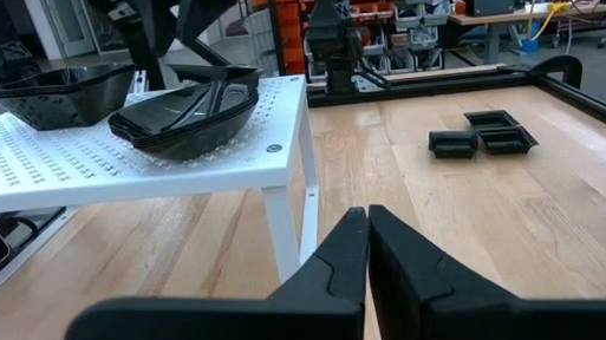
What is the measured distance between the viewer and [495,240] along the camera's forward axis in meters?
0.333

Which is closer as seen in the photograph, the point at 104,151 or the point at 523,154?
the point at 104,151

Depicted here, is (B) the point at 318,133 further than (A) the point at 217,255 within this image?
Yes

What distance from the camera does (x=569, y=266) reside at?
0.293m

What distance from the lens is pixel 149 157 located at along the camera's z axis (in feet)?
0.826

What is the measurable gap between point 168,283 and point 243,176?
0.596ft

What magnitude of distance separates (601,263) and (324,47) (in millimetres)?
535

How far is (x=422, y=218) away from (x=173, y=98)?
0.256m

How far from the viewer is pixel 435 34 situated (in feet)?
7.231

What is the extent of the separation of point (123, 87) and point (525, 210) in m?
0.409

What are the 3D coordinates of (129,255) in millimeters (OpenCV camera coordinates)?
(-172, 85, 393)

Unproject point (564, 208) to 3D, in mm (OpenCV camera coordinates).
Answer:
(256, 38, 358)

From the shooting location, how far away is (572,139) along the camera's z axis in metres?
0.480

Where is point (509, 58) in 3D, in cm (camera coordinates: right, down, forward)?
(164.7, -88.9, 289.9)

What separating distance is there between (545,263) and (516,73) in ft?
1.746

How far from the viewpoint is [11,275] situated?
1.285ft

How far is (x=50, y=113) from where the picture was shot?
0.329 meters

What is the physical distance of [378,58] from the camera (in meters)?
2.397

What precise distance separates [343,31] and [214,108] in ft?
1.634

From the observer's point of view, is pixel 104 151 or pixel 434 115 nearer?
pixel 104 151

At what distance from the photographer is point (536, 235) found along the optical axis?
0.330 m

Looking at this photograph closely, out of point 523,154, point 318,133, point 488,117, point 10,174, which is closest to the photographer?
point 10,174

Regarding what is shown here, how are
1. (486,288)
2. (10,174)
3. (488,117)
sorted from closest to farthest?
1. (486,288)
2. (10,174)
3. (488,117)
